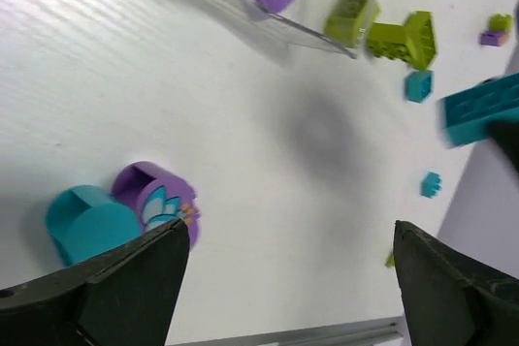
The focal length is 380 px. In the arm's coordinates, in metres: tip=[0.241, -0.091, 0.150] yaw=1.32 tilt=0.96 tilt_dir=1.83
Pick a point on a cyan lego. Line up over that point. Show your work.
Cyan lego: at (518, 97)
Spot straight below the gripper: (113, 147)
Offset right in the picture ≈ 0.165 m
Offset up in the picture ≈ 0.027 m
Picture right, in the arm's axes = (cos(yaw), sin(yaw)) = (cos(1.32), sin(1.32)) = (0.248, 0.969)
Picture up, in the arm's axes = (-sin(yaw), cos(yaw)) = (-0.969, 0.248)
Move = offset right × picture right + offset up × picture up = 0.165 × (0.248, 0.969) + 0.027 × (-0.969, 0.248) = (0.015, 0.167) m
Target = tip + move = (0.241, -0.091) + (0.015, 0.167) = (0.256, 0.076) m
Distance to move = √(0.015² + 0.167²) = 0.168 m
Lined up already (within 0.02 m)? 0.168 ≥ 0.02, so no
